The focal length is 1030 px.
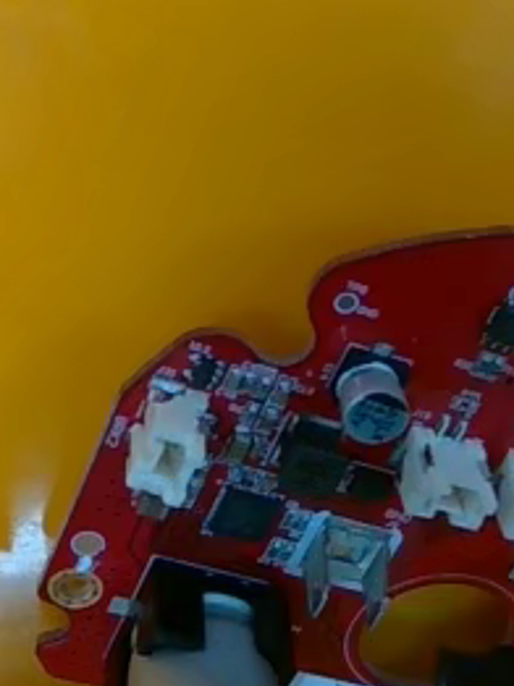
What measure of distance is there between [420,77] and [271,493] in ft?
0.149

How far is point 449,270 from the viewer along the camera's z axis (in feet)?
0.319

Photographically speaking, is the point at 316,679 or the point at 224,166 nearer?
the point at 224,166

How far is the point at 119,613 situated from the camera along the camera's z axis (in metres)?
0.120

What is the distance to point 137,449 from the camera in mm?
101

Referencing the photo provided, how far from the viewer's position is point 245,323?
0.370ft

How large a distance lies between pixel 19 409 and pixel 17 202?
0.024 metres

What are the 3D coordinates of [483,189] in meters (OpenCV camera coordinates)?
(0.024, -0.016, 0.109)

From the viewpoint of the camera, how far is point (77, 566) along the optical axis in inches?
4.56

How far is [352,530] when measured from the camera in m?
0.113

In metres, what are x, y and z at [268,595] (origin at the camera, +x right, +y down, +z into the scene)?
(0.001, 0.027, 0.117)

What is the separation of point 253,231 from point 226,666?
0.044m

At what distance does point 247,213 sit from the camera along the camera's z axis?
10.7 cm

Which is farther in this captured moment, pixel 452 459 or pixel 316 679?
pixel 316 679

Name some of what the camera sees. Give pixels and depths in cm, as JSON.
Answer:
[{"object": "circuit board", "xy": [470, 485], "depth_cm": 10.3}]

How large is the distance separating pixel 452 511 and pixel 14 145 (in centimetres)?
5.6

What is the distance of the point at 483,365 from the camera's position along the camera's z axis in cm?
10.3
